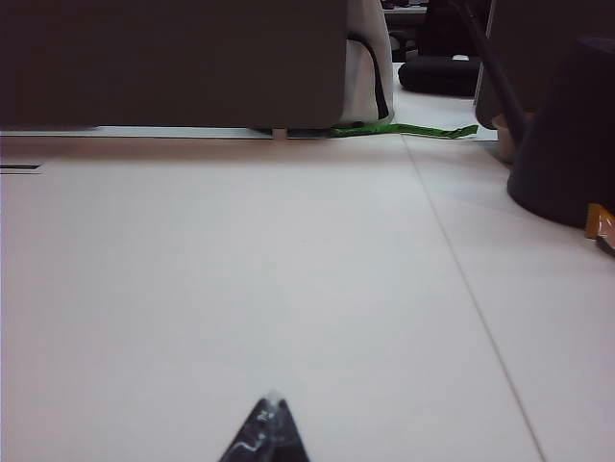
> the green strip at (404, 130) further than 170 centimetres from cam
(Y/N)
N
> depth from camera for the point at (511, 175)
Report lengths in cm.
54.1 centimetres
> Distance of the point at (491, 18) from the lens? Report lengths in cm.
62.7 centimetres
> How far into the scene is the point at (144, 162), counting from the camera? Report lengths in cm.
62.7 centimetres
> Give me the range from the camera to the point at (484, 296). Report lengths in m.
0.362 metres
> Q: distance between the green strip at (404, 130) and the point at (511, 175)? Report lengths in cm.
24.8 centimetres
